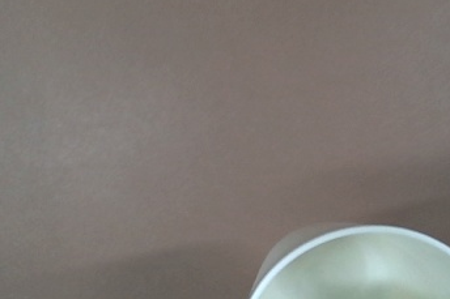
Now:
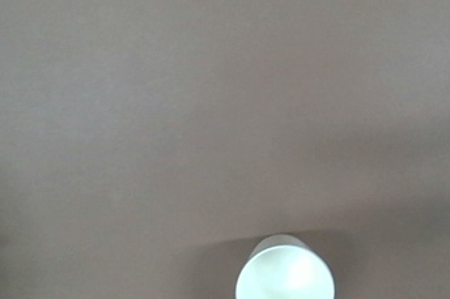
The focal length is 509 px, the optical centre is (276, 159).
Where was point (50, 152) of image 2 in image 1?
out of view
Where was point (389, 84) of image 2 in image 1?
[361, 33]
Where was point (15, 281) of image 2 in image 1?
out of view
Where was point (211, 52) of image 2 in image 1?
[98, 7]
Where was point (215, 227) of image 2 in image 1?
[119, 262]
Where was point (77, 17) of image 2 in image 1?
out of view
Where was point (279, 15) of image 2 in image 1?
out of view
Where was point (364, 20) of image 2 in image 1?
out of view
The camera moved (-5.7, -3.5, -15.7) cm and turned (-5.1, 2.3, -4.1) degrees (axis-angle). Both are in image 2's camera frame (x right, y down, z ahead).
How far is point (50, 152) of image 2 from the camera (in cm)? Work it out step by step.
Same point in image 1: out of view, so can't triangulate
Depth by eye ≈ 45.6 cm
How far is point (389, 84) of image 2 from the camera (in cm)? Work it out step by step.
Same point in image 1: (361, 33)
Lens distortion: small
Without the rotation = (361, 33) rotated by (5.1, -2.3, 4.1) degrees = (353, -9)
Disparity in y = -9 - 84 = -93 px
Pixels from centre = -9 - 159 = -168 px
Depth = (focal length * move down - pixels from centre * move ahead) / disparity = (509 * (-3.5) - (-168) * (-15.7)) / (-93) = (-1781.5 - 2637.6) / (-93) = -4419.1 / (-93) = 47.5 cm
